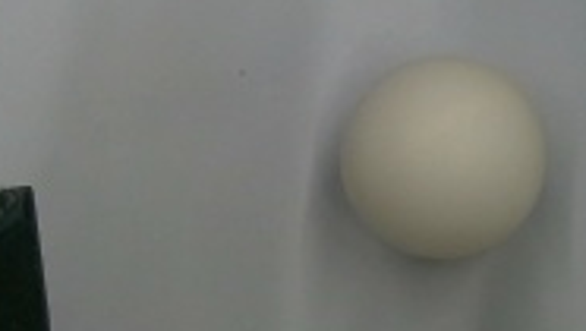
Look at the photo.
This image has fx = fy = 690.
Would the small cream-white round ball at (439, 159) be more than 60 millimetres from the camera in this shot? yes
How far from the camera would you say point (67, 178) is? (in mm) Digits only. 185
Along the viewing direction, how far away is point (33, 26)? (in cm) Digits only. 20.0
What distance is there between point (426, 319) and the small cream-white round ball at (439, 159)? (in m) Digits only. 0.048
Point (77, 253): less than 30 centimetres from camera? yes
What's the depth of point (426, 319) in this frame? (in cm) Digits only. 15.4
